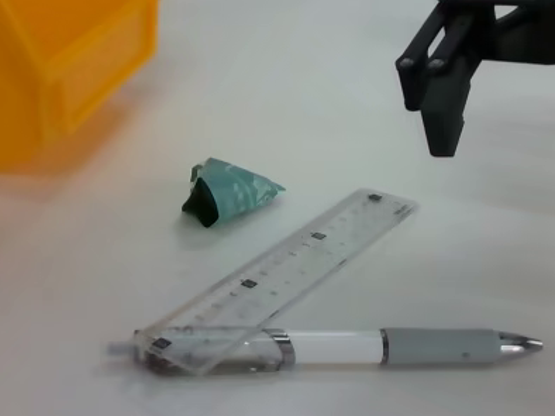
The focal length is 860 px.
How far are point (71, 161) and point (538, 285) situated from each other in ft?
0.716

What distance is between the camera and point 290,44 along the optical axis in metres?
0.569

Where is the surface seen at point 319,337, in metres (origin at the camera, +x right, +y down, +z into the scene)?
(0.014, 0.044, 0.297)

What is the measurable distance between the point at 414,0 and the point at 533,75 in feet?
0.493

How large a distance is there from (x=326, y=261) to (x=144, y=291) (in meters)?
0.074

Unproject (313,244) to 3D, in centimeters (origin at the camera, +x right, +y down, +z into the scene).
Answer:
(1.5, 1.5, 36.0)

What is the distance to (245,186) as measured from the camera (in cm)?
37.4

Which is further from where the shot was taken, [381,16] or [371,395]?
[381,16]

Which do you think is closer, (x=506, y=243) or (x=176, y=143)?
(x=506, y=243)

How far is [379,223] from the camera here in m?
0.381

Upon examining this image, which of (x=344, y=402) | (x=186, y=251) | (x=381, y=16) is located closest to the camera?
(x=344, y=402)

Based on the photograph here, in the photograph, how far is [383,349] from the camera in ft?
0.978

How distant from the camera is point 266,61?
542mm

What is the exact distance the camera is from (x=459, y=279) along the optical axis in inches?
13.71

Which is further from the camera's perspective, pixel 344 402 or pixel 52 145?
pixel 52 145

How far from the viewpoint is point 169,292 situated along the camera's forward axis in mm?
327

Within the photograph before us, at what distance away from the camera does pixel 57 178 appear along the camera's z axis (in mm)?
398

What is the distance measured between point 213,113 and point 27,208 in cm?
13.4

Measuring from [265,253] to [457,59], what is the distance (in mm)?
114

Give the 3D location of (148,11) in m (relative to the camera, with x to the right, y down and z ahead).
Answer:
(-0.068, -0.104, 0.448)

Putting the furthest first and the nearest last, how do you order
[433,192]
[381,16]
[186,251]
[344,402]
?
1. [381,16]
2. [433,192]
3. [186,251]
4. [344,402]

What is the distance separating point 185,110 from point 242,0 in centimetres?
20.1

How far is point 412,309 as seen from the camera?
0.329 m
